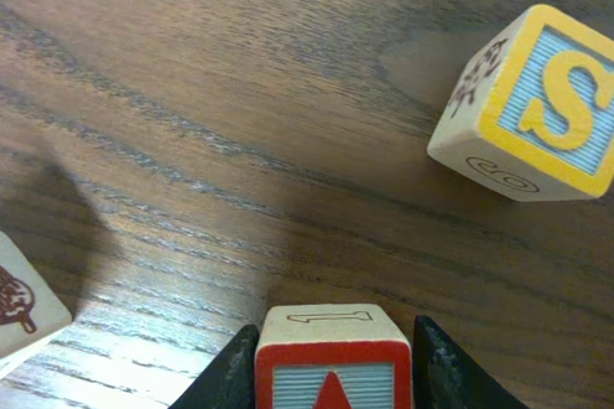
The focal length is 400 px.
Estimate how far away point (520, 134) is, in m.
0.078
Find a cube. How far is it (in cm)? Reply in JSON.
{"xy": [0, 310], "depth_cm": 8.1}
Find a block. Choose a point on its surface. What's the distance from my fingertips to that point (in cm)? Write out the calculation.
Where the fingertips would meet: pixel (326, 357), depth ≈ 9.5 cm
Block: pixel (534, 131), depth ≈ 7.8 cm
Forward = object depth − fingertip depth = 7.8 − 9.5 = -1.7 cm
Right of the fingertips ≈ 4.1 cm
Down from the fingertips ≈ -5.0 cm
Total distance = √(forward² + right² + down²) = √((-1.7)² + 4.1² + (-5.0)²) = 6.7 cm
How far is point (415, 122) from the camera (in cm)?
10.7
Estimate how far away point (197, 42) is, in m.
0.103
